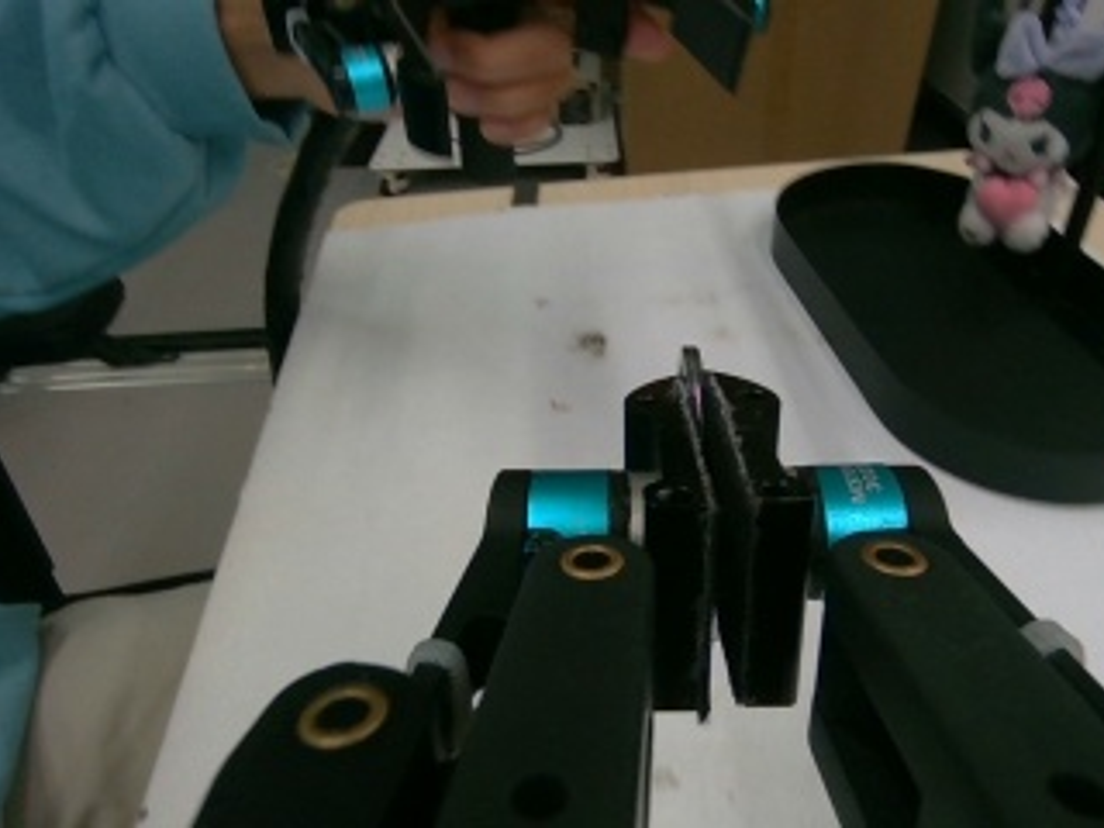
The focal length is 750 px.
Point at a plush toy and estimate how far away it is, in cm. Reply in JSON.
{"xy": [1029, 122], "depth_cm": 37.7}
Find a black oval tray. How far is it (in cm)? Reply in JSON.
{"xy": [1026, 370], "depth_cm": 38.7}
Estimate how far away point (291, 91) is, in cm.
30.6
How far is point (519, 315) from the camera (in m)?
0.440
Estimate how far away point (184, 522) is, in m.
1.227
